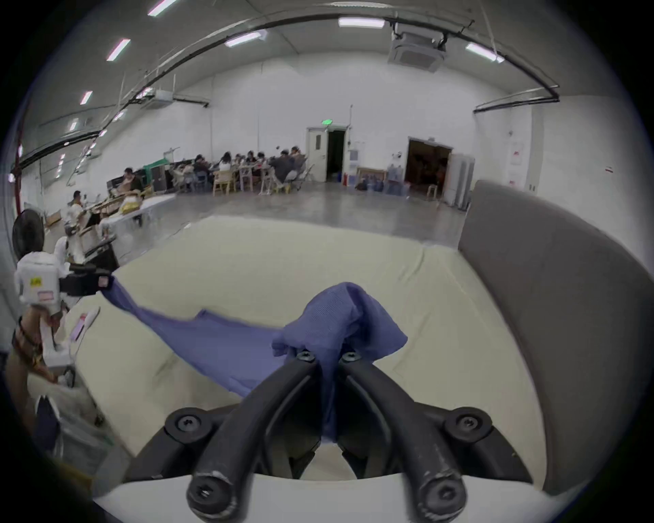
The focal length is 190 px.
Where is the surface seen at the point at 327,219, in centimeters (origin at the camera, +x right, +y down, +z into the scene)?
(1.5, -68.7, 311.2)

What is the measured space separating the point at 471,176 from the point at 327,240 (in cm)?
622.0

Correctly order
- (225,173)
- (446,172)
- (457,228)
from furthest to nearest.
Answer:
(446,172), (225,173), (457,228)

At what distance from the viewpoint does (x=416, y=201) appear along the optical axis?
5437mm

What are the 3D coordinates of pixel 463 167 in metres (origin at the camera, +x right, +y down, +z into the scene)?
(4.205, -2.912, 4.531)

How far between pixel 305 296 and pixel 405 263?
0.547m

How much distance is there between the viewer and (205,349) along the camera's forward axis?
1.368 ft

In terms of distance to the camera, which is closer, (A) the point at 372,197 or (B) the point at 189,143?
(A) the point at 372,197

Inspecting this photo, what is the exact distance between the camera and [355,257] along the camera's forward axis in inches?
37.73

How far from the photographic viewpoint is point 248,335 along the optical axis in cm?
49.6

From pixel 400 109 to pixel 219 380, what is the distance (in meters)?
7.482

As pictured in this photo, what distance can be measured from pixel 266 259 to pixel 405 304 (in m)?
0.644

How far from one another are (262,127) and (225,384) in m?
7.920

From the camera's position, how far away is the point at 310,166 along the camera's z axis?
6391 millimetres

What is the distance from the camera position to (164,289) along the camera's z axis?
629 mm

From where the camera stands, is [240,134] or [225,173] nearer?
[225,173]

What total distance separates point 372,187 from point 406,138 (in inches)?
87.24

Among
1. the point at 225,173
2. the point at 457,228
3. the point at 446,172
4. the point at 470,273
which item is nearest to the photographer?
the point at 470,273

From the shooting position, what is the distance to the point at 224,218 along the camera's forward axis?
141.7cm

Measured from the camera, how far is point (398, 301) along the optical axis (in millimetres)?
678

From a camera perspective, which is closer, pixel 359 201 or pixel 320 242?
pixel 320 242

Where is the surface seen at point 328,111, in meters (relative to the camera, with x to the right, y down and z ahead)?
(0.043, -5.115, 5.320)

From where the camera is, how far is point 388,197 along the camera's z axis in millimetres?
5303
